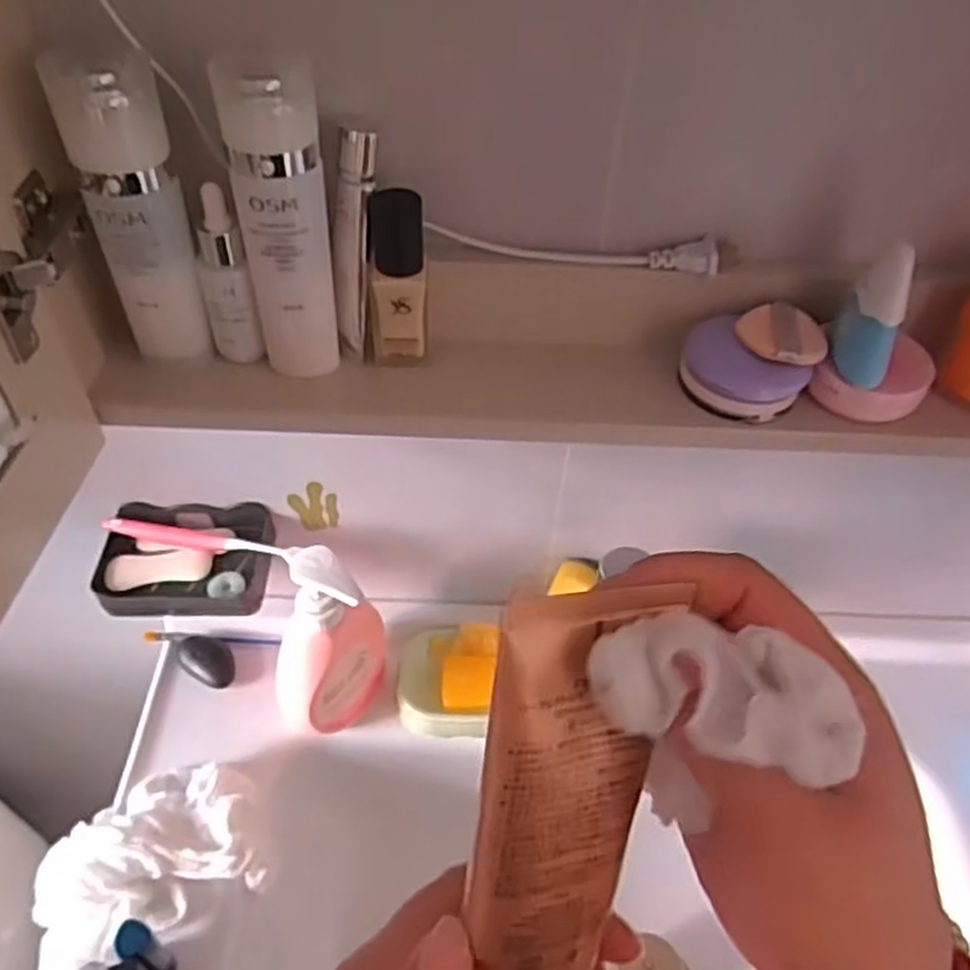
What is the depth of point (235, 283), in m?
0.45
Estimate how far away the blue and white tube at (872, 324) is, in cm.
44.7
